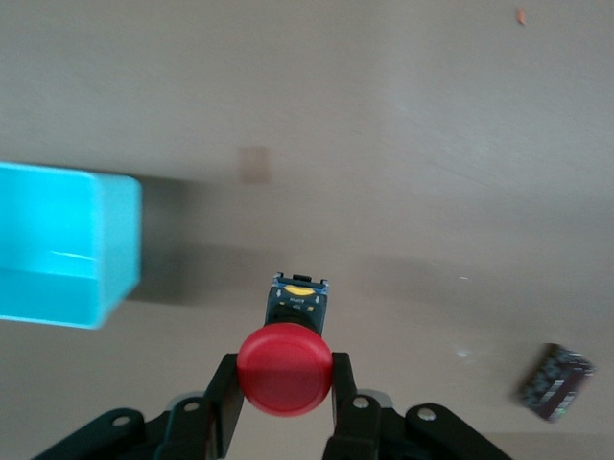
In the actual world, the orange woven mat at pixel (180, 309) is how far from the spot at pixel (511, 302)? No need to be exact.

no orange woven mat in view

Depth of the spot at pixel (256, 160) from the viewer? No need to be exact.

30 cm

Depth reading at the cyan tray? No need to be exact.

32 cm

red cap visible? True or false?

true

